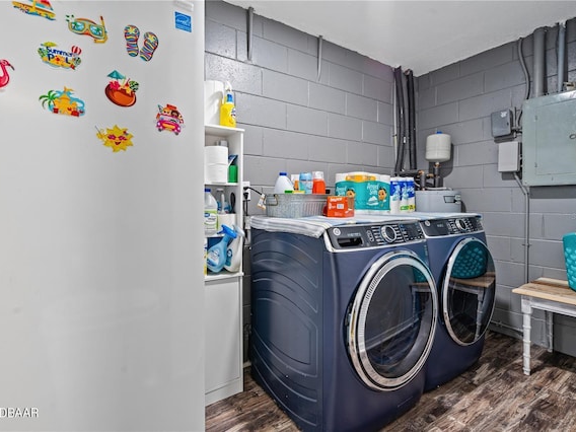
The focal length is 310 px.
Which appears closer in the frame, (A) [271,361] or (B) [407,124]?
(A) [271,361]

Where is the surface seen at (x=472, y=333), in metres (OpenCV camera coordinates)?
(1.19, 0.76, 2.05)

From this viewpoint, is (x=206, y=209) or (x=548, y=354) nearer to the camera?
(x=206, y=209)

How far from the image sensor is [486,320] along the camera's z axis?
2.16 meters

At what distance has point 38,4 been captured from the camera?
74 centimetres

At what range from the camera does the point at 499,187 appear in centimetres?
270

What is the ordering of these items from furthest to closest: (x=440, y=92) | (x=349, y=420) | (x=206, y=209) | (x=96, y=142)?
1. (x=440, y=92)
2. (x=206, y=209)
3. (x=349, y=420)
4. (x=96, y=142)

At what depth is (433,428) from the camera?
160cm

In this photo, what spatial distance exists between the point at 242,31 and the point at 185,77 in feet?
4.93

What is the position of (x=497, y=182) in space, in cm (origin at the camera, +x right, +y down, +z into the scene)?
(179, -29, 271)

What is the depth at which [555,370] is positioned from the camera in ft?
7.02

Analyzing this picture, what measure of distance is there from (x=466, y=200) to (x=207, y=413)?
8.91ft

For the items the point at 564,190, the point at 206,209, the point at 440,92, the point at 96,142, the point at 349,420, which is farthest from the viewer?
the point at 440,92

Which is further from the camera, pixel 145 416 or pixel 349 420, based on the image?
pixel 349 420

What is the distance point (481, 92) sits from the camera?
9.12 ft

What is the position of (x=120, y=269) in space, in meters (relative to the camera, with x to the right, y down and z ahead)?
(-0.46, 0.15, 0.85)

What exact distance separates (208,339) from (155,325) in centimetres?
99

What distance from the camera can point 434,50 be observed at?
8.97ft

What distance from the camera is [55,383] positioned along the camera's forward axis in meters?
0.78

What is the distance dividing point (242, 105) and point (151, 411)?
186 centimetres

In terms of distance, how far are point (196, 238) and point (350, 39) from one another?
91.6 inches

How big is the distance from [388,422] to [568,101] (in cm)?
244

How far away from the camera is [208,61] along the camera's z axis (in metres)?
2.03
